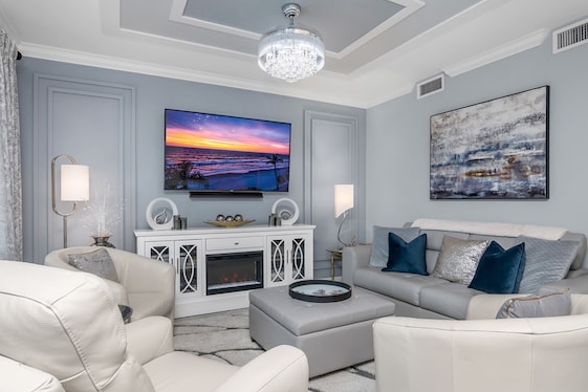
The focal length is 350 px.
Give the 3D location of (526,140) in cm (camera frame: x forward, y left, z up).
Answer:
(307, -202, 48)

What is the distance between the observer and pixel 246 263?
3757 millimetres

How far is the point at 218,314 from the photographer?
3425 millimetres

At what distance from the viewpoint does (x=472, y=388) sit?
116 centimetres

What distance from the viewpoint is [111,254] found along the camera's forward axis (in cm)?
278

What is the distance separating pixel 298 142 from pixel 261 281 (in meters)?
1.84

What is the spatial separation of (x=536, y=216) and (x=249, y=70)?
3.13 metres

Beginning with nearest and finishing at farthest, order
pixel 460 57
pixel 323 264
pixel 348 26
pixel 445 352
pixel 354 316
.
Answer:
pixel 445 352, pixel 354 316, pixel 348 26, pixel 460 57, pixel 323 264

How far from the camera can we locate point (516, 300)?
1332mm

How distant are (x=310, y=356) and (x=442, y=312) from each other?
1145mm

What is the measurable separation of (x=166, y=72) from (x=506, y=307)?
3728mm

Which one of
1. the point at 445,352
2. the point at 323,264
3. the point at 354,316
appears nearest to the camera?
the point at 445,352

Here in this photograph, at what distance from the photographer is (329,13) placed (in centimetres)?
270

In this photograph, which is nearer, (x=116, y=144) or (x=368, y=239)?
(x=116, y=144)

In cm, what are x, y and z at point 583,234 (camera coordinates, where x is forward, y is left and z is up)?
(269, -221, -29)

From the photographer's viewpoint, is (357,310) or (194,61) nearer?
(357,310)

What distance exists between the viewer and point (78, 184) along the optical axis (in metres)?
2.98

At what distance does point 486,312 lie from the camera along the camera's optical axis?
1.95 m

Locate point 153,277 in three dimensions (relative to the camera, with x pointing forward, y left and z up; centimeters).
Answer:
(272, 109, -63)

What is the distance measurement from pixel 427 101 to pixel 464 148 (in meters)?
0.82

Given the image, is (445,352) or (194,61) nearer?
(445,352)

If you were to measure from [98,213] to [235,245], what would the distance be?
55.0 inches

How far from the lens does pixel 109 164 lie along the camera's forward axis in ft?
11.7
